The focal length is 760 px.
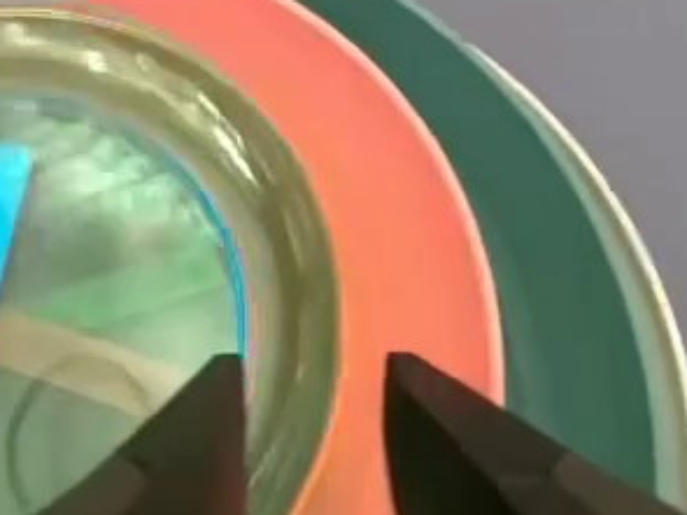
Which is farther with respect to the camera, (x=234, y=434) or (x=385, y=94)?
(x=385, y=94)

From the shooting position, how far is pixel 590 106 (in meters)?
0.245

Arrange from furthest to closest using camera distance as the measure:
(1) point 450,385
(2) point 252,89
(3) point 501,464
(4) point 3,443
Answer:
(2) point 252,89, (4) point 3,443, (1) point 450,385, (3) point 501,464

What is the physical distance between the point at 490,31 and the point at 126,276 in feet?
0.489

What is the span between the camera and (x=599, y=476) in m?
0.073

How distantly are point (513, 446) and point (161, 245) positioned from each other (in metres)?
0.109

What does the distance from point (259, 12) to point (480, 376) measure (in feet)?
0.312

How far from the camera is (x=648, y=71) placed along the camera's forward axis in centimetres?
25.4

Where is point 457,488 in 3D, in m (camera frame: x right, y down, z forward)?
(0.011, 0.024, 0.079)

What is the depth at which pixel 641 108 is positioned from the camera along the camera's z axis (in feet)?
0.813

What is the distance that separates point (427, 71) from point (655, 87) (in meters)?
0.100

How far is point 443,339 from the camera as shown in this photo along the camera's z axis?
0.143 metres

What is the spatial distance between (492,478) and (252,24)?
0.425 ft

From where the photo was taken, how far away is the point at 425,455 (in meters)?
0.088

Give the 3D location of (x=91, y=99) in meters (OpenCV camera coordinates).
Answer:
(-0.059, -0.037, 0.171)

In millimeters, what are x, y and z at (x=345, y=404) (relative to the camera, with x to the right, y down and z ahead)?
(0, 27, 141)

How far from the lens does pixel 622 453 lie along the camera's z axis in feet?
0.545

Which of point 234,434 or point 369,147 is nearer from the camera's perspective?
point 234,434

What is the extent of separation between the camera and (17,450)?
0.474ft

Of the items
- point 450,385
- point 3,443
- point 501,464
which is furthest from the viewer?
point 3,443

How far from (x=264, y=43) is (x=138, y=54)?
0.030 meters

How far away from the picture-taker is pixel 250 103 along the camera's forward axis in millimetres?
167

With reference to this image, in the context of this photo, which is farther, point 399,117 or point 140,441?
point 399,117
